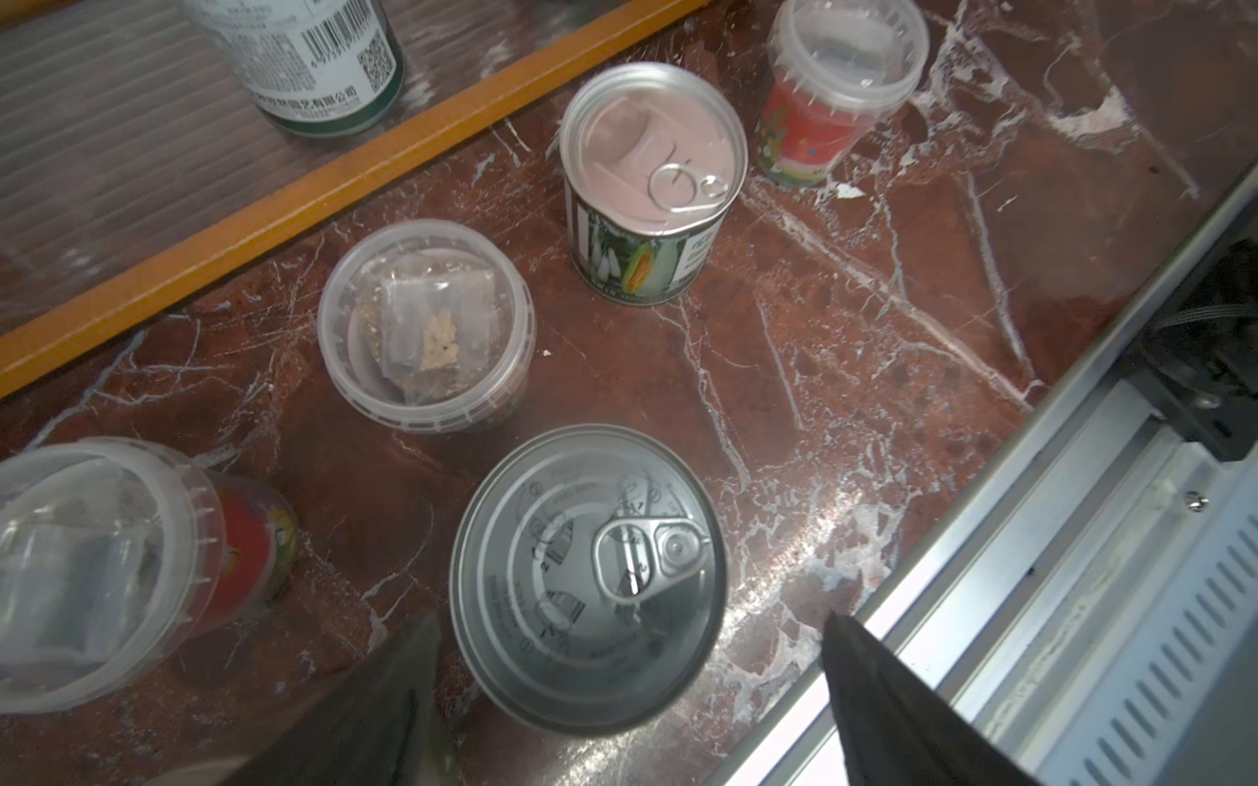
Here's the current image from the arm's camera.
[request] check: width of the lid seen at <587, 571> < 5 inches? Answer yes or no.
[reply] Yes
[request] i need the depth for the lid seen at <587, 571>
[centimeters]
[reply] 12.1 centimeters
